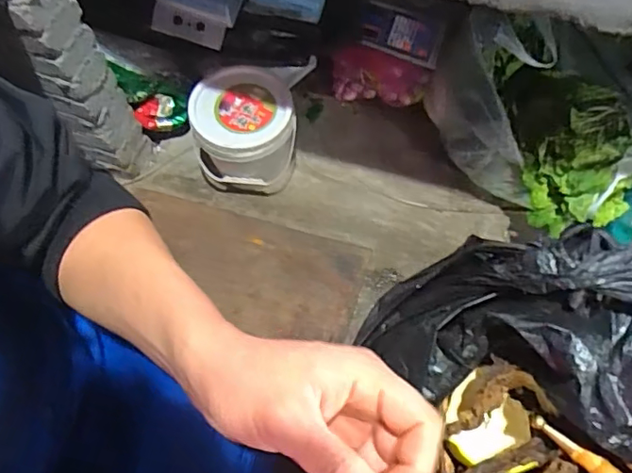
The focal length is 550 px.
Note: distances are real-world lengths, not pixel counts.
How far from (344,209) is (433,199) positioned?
0.682 ft

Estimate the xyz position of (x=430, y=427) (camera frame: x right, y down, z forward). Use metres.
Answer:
(0.053, 0.088, 0.256)

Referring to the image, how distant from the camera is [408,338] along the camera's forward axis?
31.6 cm

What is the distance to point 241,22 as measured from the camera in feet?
3.90

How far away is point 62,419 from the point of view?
0.42 metres

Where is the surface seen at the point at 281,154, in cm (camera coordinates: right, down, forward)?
(-7.6, -17.9, 121.8)

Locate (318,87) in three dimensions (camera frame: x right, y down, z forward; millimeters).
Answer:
(6, -386, 1430)

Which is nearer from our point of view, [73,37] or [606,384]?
[606,384]

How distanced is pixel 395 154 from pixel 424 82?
189 millimetres

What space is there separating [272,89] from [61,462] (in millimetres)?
966

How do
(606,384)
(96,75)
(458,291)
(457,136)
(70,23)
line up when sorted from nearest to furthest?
(606,384) → (458,291) → (70,23) → (96,75) → (457,136)

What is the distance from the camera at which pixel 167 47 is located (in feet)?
4.18

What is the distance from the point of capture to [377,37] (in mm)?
1256

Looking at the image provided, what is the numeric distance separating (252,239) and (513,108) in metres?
0.64

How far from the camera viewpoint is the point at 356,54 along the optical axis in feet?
4.18

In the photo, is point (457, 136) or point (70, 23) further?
point (457, 136)

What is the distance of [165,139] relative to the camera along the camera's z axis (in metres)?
1.40

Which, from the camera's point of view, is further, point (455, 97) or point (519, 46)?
point (455, 97)

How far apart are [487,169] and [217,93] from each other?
610mm

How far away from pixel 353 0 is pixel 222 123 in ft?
1.32

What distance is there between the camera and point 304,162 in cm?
137.1

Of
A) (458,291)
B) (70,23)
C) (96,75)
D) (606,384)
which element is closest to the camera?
(606,384)

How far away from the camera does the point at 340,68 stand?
53.57 inches
